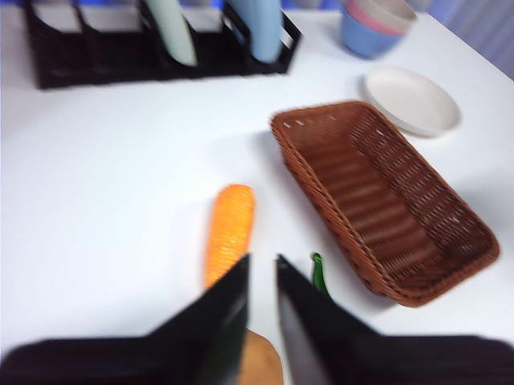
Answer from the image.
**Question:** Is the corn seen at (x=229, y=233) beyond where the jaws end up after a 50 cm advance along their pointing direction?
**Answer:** no

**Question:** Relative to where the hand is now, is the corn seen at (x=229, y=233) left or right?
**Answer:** From what I can see, left.

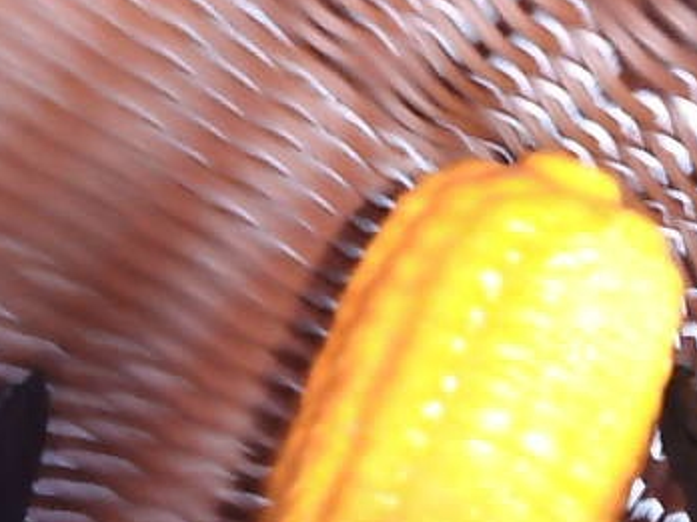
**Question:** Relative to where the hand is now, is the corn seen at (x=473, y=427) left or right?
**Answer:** From what I can see, right.

